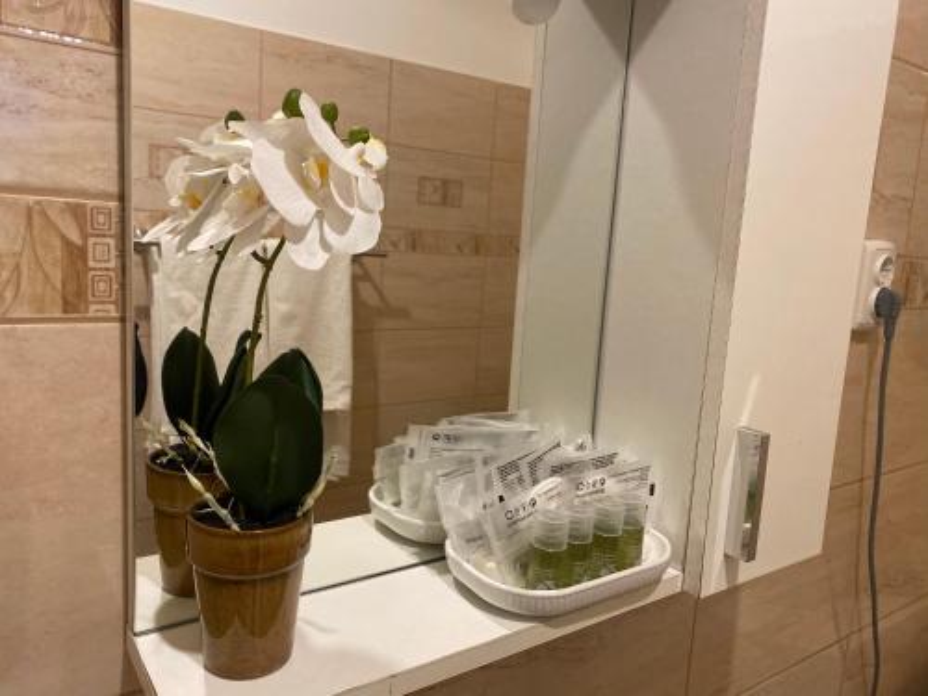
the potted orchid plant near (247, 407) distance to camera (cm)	72.5
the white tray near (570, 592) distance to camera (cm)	85.9
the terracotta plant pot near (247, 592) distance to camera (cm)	73.9
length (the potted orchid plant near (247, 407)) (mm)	451
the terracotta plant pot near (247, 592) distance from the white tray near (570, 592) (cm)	28.9
